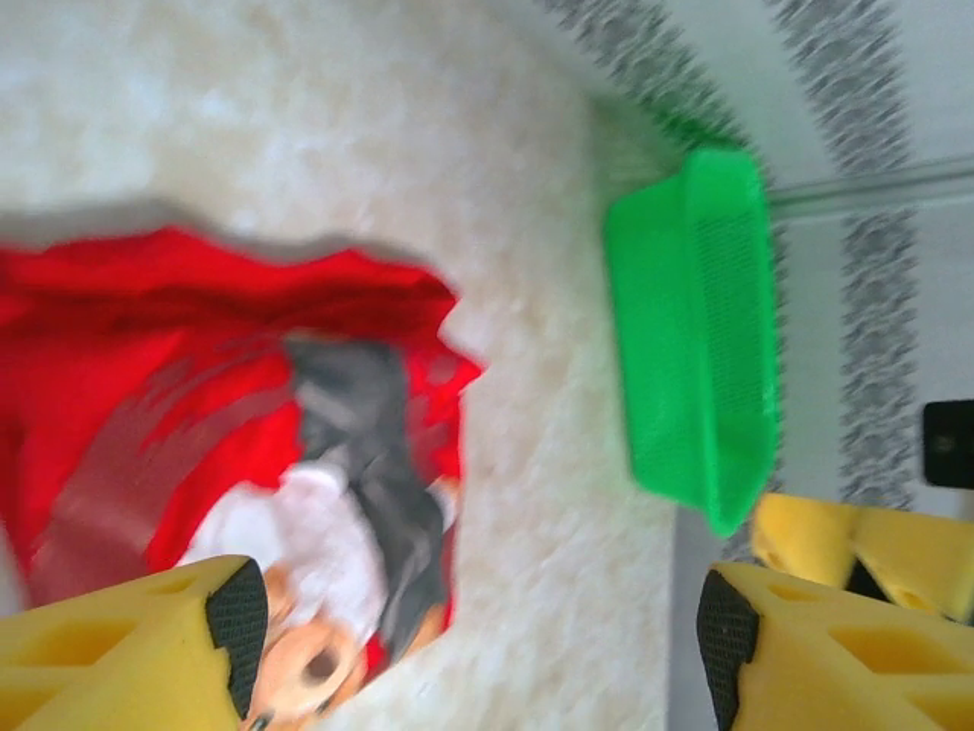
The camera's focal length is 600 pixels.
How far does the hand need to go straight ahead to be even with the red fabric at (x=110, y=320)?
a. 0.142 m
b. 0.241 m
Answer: a
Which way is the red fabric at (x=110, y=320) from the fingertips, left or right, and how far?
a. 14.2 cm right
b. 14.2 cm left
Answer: b
